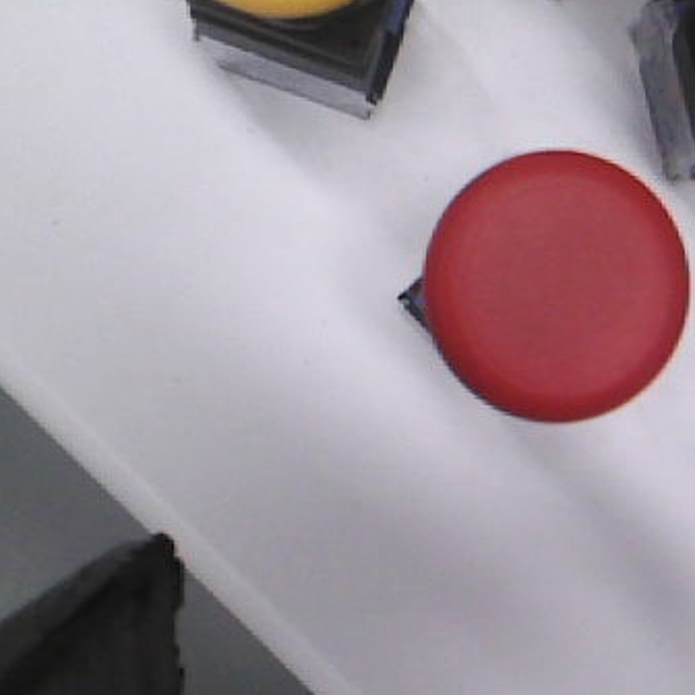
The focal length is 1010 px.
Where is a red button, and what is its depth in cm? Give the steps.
Pixel: (557, 263)
Endpoints: (474, 183), (639, 389)
Apparent span = sqrt((639 - 474)^2 + (389 - 183)^2) = 264 px
Real span: about 3.7 cm
Distance from the camera = focal length * real span / apparent span = 1010 * 3.7 / 264 = 14.2 cm
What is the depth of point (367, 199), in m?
0.213
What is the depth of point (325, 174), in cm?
21.2
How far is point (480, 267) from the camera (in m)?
0.141
